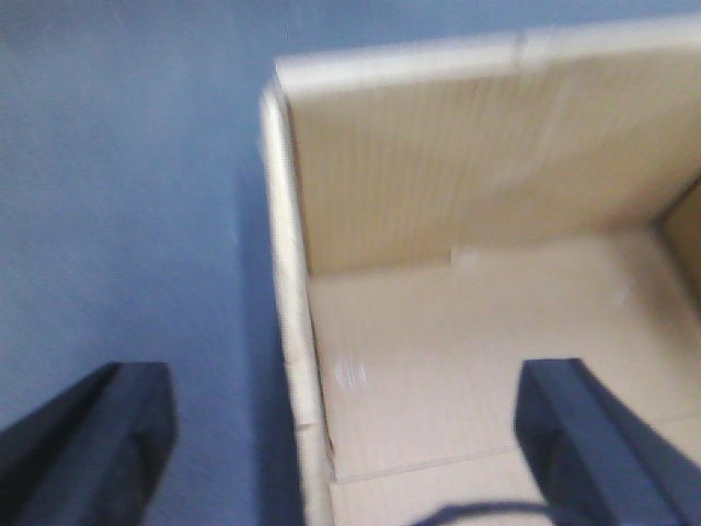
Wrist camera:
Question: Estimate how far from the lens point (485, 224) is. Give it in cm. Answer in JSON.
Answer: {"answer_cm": 37.4}

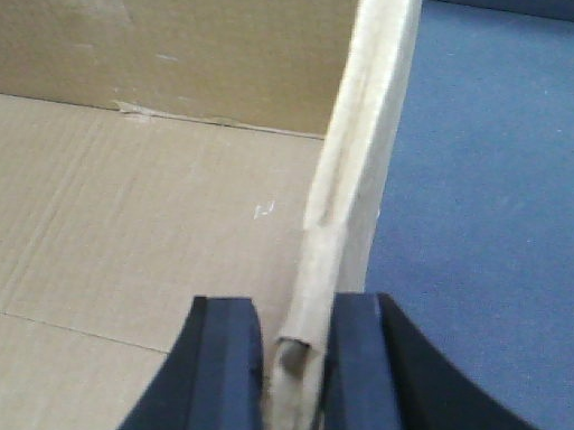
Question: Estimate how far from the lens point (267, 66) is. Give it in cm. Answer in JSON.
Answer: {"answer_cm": 29.5}

